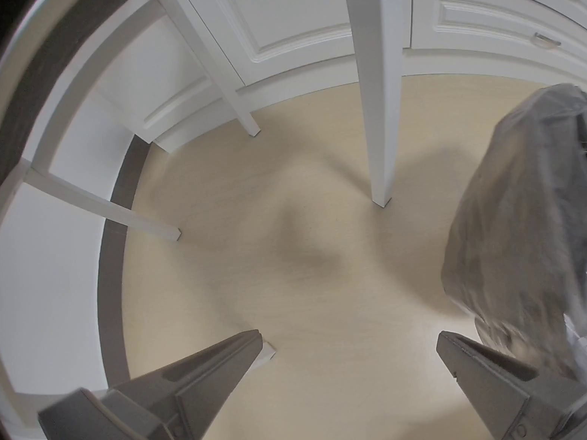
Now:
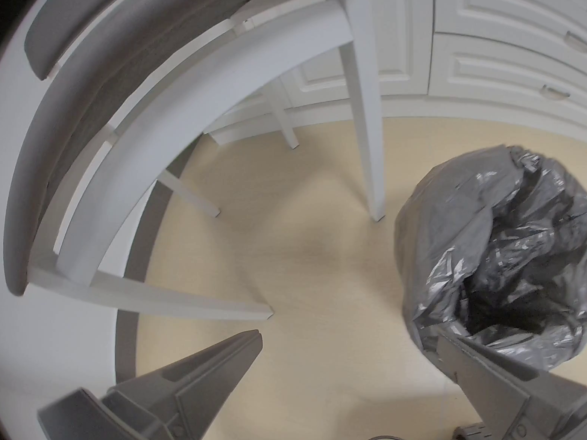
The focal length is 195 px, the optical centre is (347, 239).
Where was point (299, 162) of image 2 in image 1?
[265, 150]
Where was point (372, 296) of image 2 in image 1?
[398, 305]
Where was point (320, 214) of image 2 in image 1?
[306, 211]
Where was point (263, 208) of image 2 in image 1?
[232, 217]
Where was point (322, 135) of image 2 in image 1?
[288, 114]
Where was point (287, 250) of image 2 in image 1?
[273, 267]
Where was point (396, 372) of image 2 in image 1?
[444, 386]
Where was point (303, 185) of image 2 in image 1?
[277, 178]
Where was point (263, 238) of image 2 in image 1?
[239, 256]
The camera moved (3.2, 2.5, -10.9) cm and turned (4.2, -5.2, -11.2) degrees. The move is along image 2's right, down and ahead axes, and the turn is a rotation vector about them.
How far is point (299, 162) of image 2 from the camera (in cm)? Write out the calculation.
Same point in image 1: (265, 150)
Lens distortion: too large to triangulate
Depth by eye ≈ 54.8 cm
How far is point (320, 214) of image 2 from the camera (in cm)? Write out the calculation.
Same point in image 1: (306, 211)
Lens distortion: small
Corrected for the turn = (306, 211) rotated by (-4.2, 5.2, 11.2) degrees = (329, 220)
Parallax in x = 329 − 320 = 9 px, too small to triangulate
Depth by eye ≈ 47.0 cm
